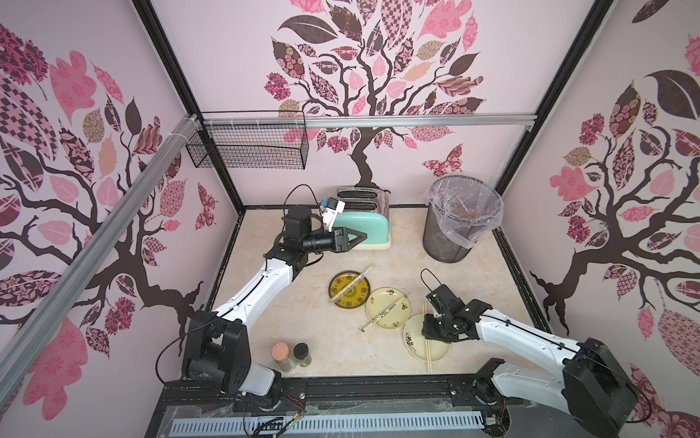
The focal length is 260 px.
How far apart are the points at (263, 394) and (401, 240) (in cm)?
73.7
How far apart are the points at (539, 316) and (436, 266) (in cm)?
39.5
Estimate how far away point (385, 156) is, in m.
1.092
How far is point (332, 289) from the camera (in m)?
0.959
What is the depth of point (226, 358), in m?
0.421
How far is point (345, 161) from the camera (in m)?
1.100
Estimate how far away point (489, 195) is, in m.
0.928
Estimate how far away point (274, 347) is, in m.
0.733
